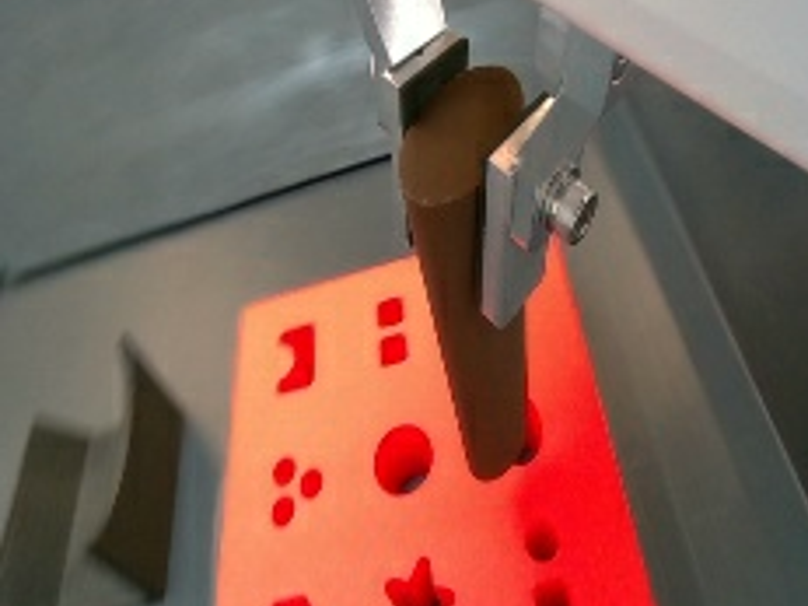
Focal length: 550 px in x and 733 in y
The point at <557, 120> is 25.4 cm above the tabletop.
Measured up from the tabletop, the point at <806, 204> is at 8.1 cm.
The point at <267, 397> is 4.9 cm above the tabletop.
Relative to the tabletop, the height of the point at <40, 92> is 8.9 cm.
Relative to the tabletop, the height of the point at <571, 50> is 26.4 cm.
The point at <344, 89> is 4.1 cm above the tabletop.
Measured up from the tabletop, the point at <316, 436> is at 4.9 cm.
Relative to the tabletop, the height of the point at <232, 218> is 0.0 cm.
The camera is 32.8 cm above the tabletop.
